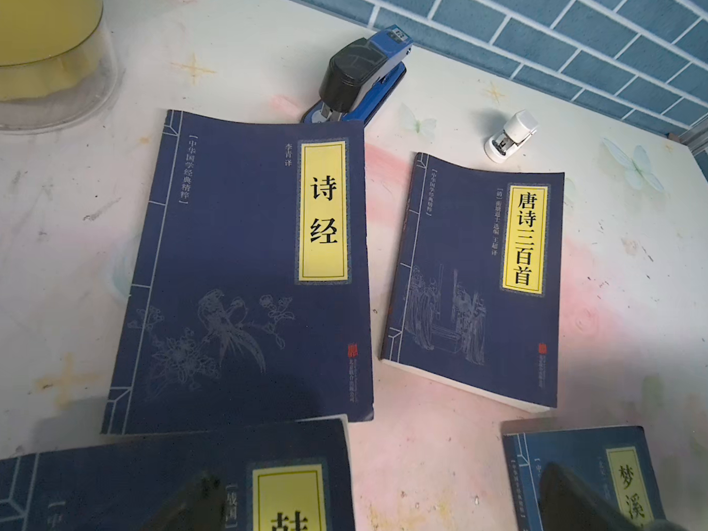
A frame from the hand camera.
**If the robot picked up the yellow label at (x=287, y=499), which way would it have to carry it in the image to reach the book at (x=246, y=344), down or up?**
up

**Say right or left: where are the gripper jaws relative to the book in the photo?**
right

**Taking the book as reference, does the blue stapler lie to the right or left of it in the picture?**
right

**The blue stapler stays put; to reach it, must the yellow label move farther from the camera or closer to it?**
farther

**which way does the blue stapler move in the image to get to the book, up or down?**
down

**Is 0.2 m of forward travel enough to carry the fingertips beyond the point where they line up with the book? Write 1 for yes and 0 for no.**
1

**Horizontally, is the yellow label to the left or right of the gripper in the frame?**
left

